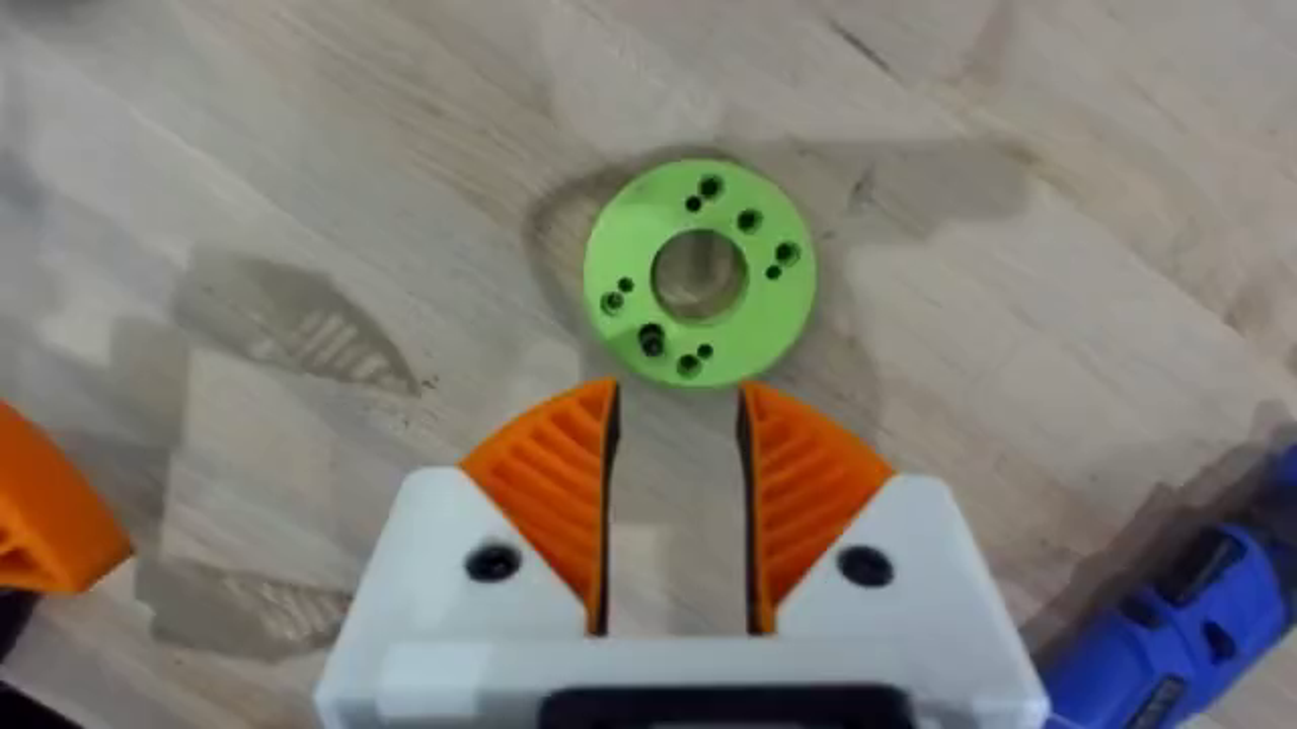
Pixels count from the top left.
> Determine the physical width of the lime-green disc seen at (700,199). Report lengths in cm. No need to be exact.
Around 9 cm across.
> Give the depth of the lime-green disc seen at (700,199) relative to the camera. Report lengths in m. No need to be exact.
About 0.27 m from the camera.
